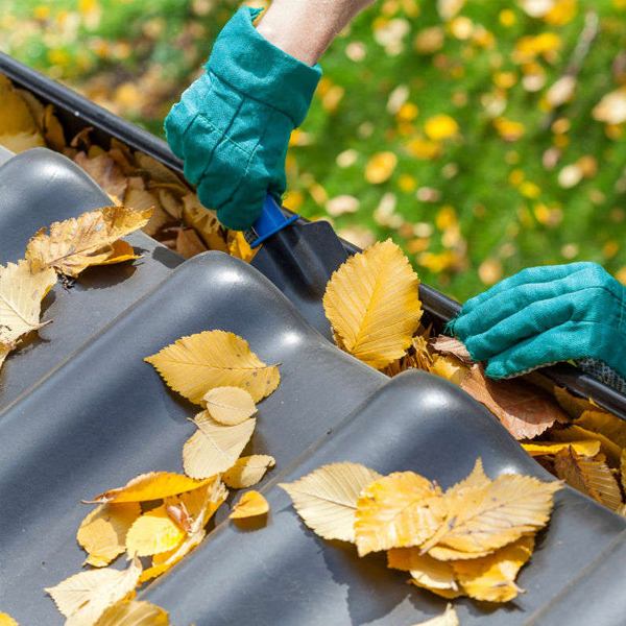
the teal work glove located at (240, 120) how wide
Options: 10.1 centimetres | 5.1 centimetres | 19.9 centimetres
10.1 centimetres
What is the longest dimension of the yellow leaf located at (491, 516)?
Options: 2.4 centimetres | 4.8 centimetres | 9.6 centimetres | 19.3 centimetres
9.6 centimetres
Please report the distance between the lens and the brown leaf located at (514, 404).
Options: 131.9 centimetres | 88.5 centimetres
88.5 centimetres
